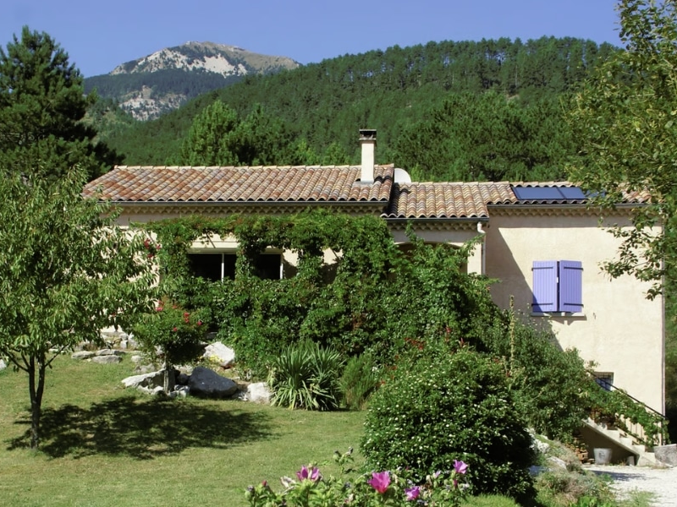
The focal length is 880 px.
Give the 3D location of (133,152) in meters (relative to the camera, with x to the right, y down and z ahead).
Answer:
(-13.95, -6.88, 59.32)

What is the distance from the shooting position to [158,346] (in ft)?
54.5

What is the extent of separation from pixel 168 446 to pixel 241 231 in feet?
24.1

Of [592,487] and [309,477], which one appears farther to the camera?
[592,487]

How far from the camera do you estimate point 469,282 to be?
1893cm

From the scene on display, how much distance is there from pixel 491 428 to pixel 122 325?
6.39 metres

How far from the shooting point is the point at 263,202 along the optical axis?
21566 millimetres

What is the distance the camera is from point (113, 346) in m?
19.8

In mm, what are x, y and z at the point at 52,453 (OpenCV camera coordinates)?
(-4392, 3082, 13345)

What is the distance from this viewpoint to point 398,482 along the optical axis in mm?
6469

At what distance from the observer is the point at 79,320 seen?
1286 cm

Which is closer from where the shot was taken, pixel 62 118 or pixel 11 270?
pixel 11 270

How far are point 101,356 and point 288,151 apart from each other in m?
20.3

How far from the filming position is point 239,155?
115 ft

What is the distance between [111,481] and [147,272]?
13.0ft

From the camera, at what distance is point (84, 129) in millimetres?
34341

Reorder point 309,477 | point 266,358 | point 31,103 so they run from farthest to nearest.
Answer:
1. point 31,103
2. point 266,358
3. point 309,477

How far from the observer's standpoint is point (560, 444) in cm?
1557

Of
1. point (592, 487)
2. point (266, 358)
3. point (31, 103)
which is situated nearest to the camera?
point (592, 487)

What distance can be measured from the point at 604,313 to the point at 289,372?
8904 mm

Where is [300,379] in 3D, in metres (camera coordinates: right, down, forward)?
(-0.73, 2.45, 17.10)

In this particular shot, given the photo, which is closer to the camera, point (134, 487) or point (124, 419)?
point (134, 487)

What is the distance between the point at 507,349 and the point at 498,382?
22.3 ft
